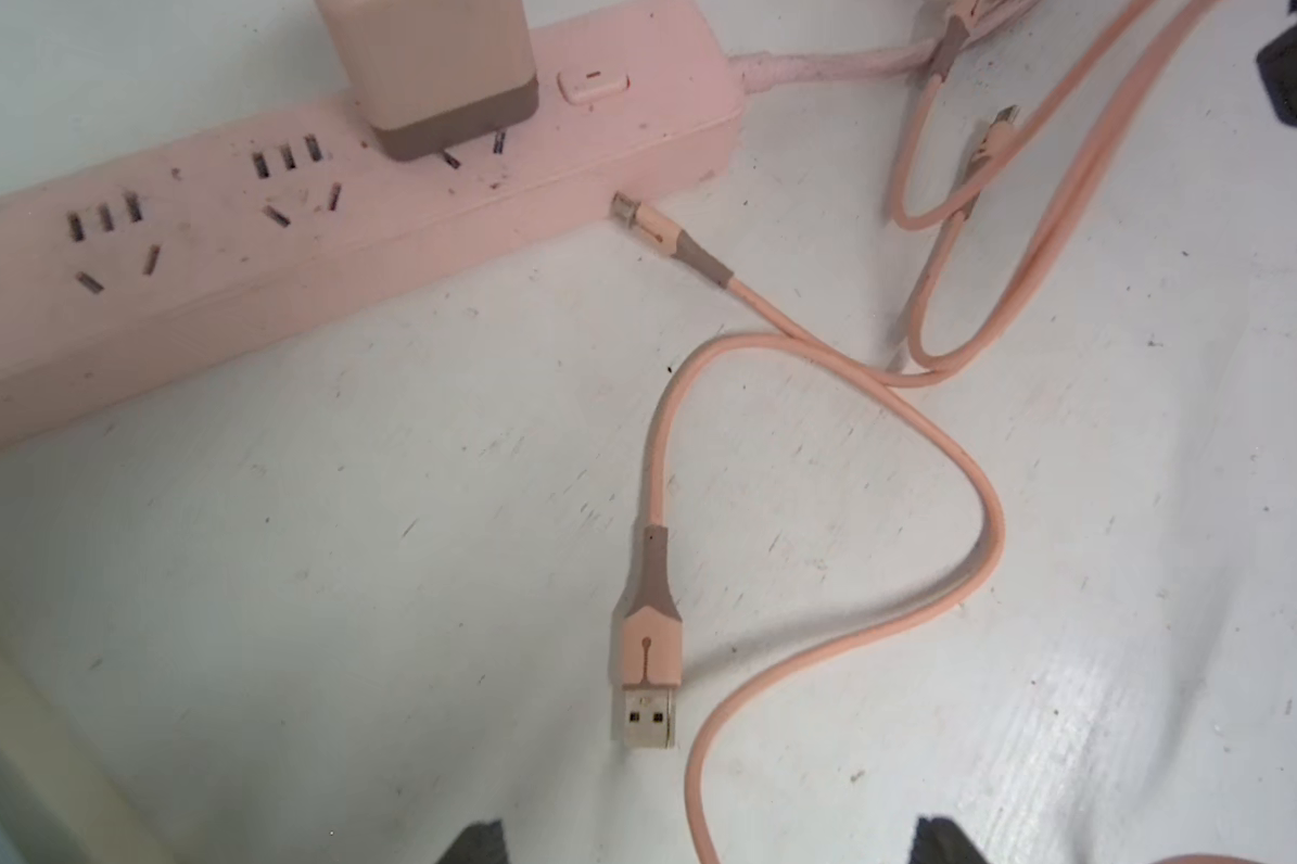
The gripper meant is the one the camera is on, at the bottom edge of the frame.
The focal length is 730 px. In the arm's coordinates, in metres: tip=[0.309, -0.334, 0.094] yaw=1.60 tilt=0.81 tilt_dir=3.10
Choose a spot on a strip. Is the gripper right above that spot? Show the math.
Strip: pixel (194, 254)
Where the gripper would land: (690, 796)
Gap right in the picture ≈ -0.118 m
Gap up in the picture ≈ 0.112 m
Picture right, in the arm's axes = (cos(yaw), sin(yaw)) = (cos(1.60), sin(1.60)) = (-0.029, 1.000)
Picture up, in the arm's axes = (-sin(yaw), cos(yaw)) = (-1.000, -0.029)
Move = gap right × picture right + gap up × picture up = -0.118 × (-0.029, 1.000) + 0.112 × (-1.000, -0.029) = (-0.109, -0.121) m
Goal = tip + move = (0.309, -0.334) + (-0.109, -0.121) = (0.200, -0.455) m
Length of the move = √((-0.109)² + (-0.121)²) = 0.163 m
Lined up (within 0.02 m)? 0.163 ≥ 0.02, so no
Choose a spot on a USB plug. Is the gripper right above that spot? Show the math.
USB plug: pixel (648, 694)
Where the gripper would land: (690, 796)
Gap right in the picture ≈ -0.010 m
Gap up in the picture ≈ 0.021 m
Picture right, in the arm's axes = (cos(yaw), sin(yaw)) = (cos(1.60), sin(1.60)) = (-0.029, 1.000)
Picture up, in the arm's axes = (-sin(yaw), cos(yaw)) = (-1.000, -0.029)
Move = gap right × picture right + gap up × picture up = -0.010 × (-0.029, 1.000) + 0.021 × (-1.000, -0.029) = (-0.021, -0.011) m
Goal = tip + move = (0.309, -0.334) + (-0.021, -0.011) = (0.288, -0.345) m
Length of the move = √((-0.021)² + (-0.011)²) = 0.024 m
Lined up (within 0.02 m)? 0.024 ≥ 0.02, so no
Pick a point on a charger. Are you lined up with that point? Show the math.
Charger: pixel (420, 17)
Where the gripper would land: (690, 796)
Gap right in the picture ≈ -0.060 m
Gap up in the picture ≈ 0.145 m
Picture right, in the arm's axes = (cos(yaw), sin(yaw)) = (cos(1.60), sin(1.60)) = (-0.029, 1.000)
Picture up, in the arm's axes = (-sin(yaw), cos(yaw)) = (-1.000, -0.029)
Move = gap right × picture right + gap up × picture up = -0.060 × (-0.029, 1.000) + 0.145 × (-1.000, -0.029) = (-0.143, -0.064) m
Goal = tip + move = (0.309, -0.334) + (-0.143, -0.064) = (0.166, -0.398) m
Length of the move = √((-0.143)² + (-0.064)²) = 0.157 m
Lined up (within 0.02 m)? 0.157 ≥ 0.02, so no
